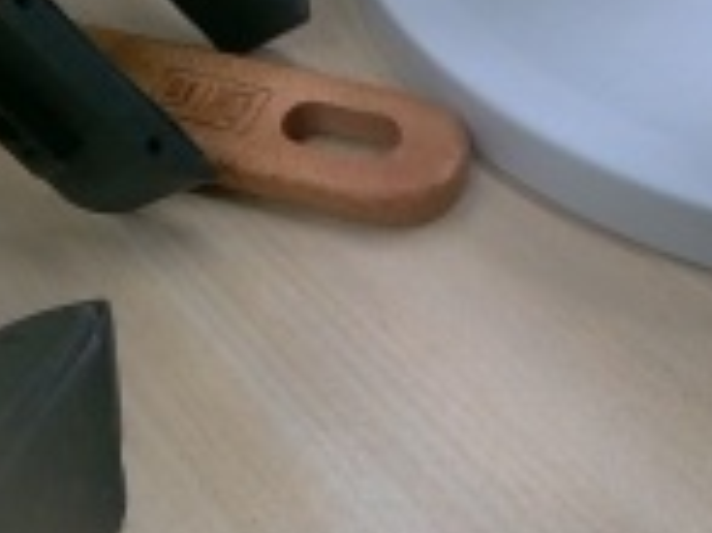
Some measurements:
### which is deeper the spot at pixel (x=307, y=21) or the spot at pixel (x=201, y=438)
spot at pixel (x=307, y=21)

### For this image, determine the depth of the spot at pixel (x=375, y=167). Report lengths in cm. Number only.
16.5

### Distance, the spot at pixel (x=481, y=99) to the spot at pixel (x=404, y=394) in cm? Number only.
5.0

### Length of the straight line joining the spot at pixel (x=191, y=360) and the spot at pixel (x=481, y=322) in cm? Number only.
4.3

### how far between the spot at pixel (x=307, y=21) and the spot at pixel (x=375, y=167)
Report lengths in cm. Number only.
3.6

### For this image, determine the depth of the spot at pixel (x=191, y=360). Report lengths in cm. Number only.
15.4

